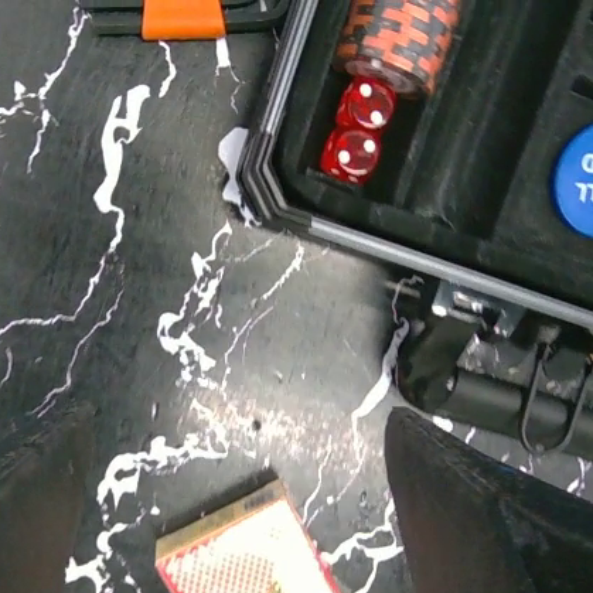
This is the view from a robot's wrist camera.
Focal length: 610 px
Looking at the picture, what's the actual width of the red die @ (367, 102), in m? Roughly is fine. Roughly 0.02m.
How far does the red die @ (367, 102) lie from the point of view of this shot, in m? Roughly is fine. Roughly 0.23m.
